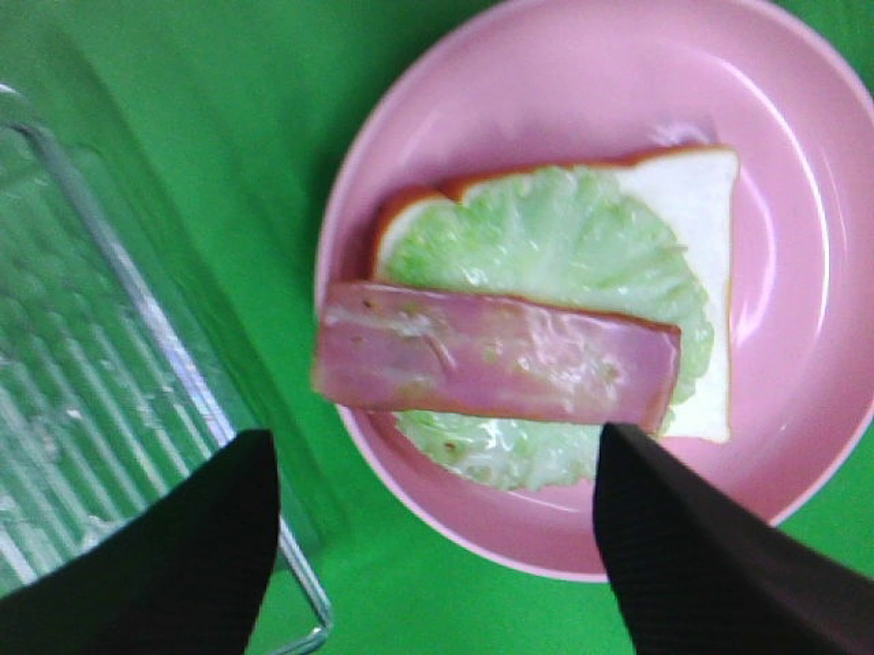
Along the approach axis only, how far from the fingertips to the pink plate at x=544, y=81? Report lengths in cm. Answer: Estimated 14.1 centimetres.
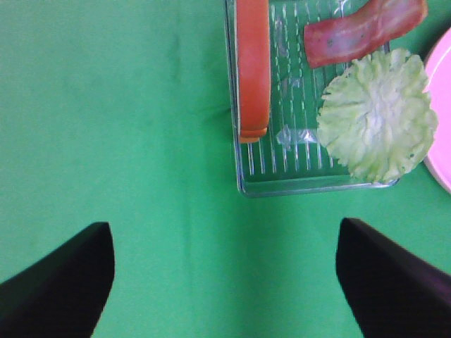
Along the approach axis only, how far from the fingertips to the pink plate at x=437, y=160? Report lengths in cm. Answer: Estimated 19.1 centimetres.
